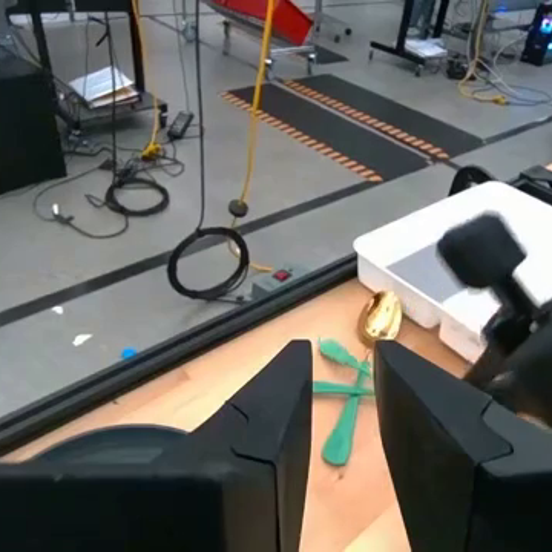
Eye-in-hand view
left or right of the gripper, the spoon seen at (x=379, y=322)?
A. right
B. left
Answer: A. right
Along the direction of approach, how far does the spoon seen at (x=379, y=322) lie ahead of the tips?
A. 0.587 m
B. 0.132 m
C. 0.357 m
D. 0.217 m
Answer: C. 0.357 m
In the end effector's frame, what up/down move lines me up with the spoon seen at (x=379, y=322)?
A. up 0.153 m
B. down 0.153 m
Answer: B. down 0.153 m
